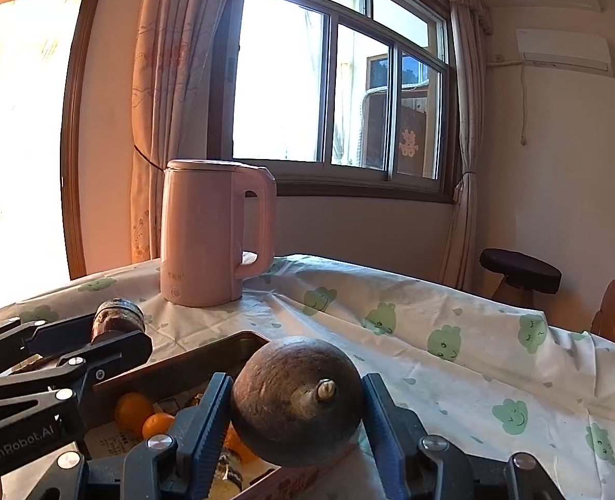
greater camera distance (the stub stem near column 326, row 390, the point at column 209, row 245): point at column 209, row 245
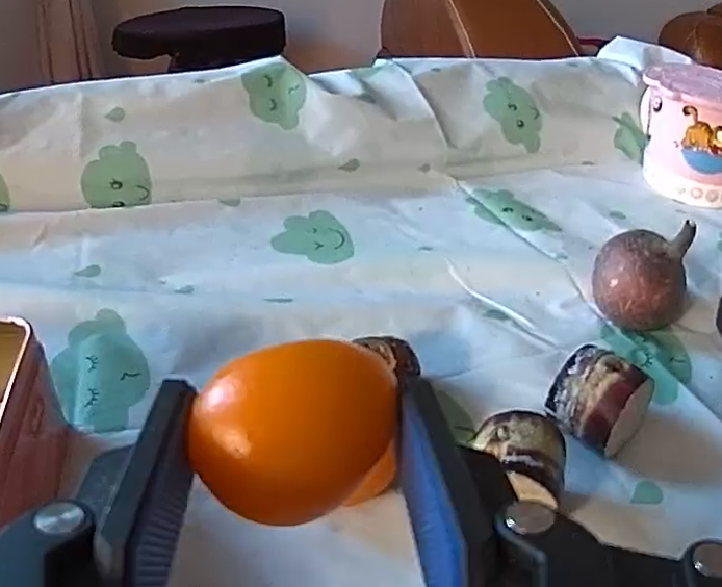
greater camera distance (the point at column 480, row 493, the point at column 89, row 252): point at column 89, row 252
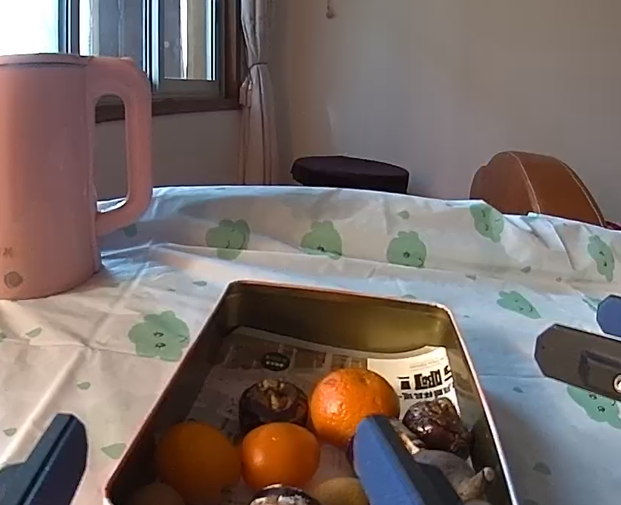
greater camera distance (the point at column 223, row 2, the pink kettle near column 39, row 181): point at column 223, row 2
